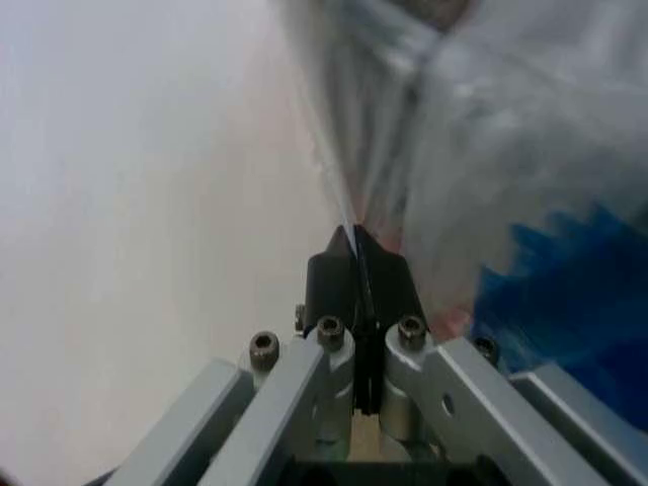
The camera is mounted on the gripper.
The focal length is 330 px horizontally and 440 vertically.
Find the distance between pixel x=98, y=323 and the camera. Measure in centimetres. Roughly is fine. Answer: 47 cm, roughly.
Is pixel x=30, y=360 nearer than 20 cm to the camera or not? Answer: no
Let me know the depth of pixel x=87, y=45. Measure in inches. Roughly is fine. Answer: 14 in.
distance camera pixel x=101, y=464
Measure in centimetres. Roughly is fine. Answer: The depth is 57 cm.
